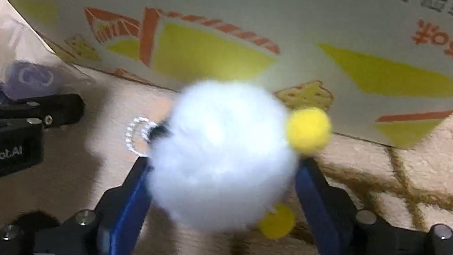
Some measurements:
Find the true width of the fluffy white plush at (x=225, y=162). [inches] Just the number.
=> 1.9
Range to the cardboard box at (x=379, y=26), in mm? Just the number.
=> 57
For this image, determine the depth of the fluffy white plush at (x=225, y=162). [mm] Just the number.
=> 86
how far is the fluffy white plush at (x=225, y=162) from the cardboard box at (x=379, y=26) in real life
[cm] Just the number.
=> 5.9
